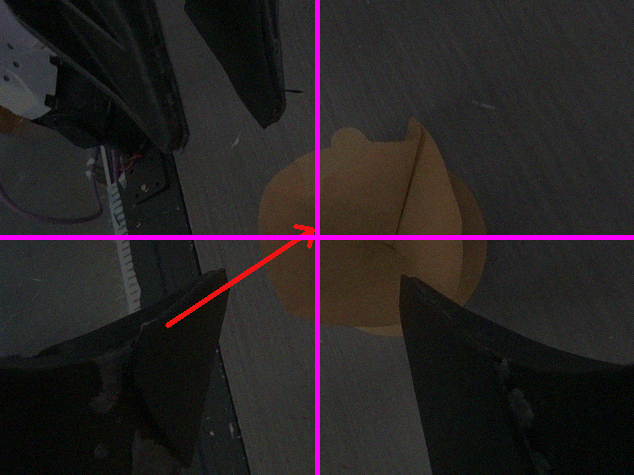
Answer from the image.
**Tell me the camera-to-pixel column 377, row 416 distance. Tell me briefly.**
38 centimetres or so.

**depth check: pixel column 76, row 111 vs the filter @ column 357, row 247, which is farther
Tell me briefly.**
Pixel column 76, row 111 is the more distant one.

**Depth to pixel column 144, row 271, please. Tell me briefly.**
Close to 53 centimetres.

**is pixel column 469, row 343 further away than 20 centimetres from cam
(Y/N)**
N.

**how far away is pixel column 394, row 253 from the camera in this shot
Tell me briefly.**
Its depth is about 25 centimetres.

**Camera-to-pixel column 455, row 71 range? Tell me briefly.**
I'd say 40 centimetres.

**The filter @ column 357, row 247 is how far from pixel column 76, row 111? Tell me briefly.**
roughly 39 centimetres

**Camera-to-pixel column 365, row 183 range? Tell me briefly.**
22 centimetres from the camera.

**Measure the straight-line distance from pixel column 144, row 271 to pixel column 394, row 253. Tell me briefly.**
Around 40 centimetres.

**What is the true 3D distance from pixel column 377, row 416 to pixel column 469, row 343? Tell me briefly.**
Somewhere around 33 centimetres.

